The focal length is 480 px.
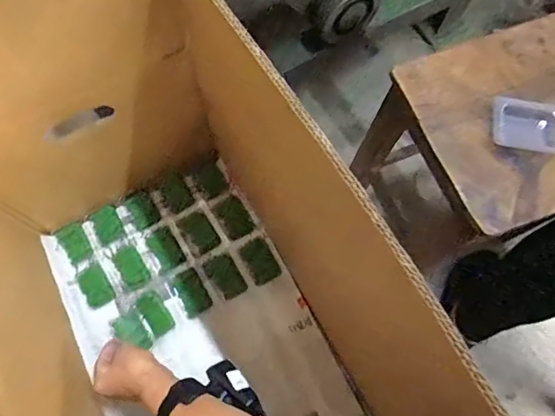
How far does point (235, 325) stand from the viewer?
2.283ft

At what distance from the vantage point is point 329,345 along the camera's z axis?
2.285 feet

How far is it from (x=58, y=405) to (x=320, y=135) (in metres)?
0.434

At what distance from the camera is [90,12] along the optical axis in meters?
0.441

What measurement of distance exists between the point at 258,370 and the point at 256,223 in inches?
8.31

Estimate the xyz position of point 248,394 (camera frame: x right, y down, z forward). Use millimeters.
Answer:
(-30, 192, 494)

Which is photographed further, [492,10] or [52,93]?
[492,10]

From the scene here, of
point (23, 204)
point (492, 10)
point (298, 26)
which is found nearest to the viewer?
point (23, 204)

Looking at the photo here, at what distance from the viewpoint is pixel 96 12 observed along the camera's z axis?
44.5 cm

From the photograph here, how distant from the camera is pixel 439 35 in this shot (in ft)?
4.064

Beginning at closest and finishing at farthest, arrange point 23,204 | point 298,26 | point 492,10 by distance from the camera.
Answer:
point 23,204, point 298,26, point 492,10

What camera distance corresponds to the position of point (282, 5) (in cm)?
90.4

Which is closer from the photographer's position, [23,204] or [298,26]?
[23,204]

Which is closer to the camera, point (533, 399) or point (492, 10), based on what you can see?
point (533, 399)

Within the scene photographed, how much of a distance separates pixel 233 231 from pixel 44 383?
321 mm

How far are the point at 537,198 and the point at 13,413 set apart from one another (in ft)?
2.042

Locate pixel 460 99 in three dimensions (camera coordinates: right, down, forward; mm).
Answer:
(236, -141, 638)

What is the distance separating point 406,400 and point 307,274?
21.6 centimetres

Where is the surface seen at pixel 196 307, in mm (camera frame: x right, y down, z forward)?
(-119, 146, 700)

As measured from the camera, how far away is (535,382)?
0.988m

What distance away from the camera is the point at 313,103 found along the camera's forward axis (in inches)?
43.94

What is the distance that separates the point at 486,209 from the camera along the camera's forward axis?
58.7cm

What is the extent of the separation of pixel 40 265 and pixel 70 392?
0.648ft
